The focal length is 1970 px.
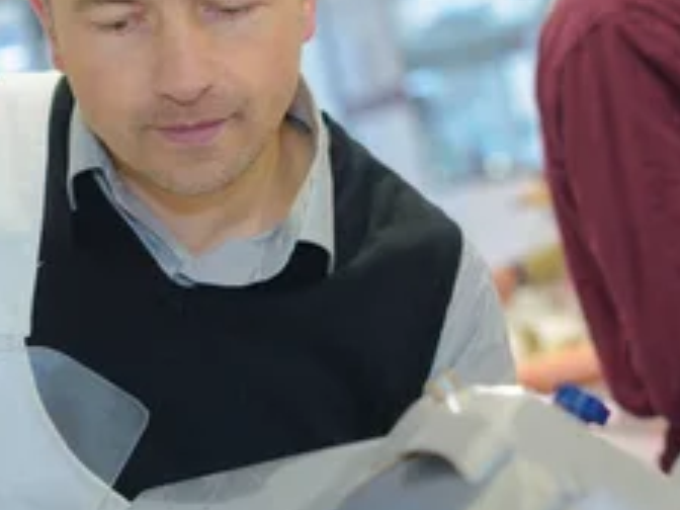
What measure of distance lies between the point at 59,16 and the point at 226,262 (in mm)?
222

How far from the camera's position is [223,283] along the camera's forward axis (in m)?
1.38

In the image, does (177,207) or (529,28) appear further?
(529,28)

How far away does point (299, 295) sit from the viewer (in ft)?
4.54

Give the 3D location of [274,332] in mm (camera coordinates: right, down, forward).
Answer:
(-46, 54, 1379)

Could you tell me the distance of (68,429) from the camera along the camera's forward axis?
98 cm

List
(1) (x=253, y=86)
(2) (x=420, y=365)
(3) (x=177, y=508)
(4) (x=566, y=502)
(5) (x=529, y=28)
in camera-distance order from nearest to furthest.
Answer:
(4) (x=566, y=502) → (3) (x=177, y=508) → (1) (x=253, y=86) → (2) (x=420, y=365) → (5) (x=529, y=28)

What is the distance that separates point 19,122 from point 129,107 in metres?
0.25

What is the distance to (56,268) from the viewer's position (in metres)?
1.35

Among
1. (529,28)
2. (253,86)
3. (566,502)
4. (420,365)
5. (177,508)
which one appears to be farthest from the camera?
(529,28)

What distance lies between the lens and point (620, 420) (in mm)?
3009

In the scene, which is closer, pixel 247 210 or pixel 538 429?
pixel 538 429

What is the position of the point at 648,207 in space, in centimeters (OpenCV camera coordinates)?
(29, -4, 182)

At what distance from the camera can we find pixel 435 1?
9.38m

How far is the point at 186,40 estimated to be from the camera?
1168 mm

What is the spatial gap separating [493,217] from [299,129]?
7.54 m

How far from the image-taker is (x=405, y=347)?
1.41 metres

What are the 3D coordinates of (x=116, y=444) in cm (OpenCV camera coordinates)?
(-11, 10, 99)

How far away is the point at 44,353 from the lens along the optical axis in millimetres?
988

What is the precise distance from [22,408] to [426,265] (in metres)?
0.51

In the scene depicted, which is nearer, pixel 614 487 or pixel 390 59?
pixel 614 487

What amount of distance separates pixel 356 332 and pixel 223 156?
23cm

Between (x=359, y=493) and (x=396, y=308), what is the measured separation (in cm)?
52
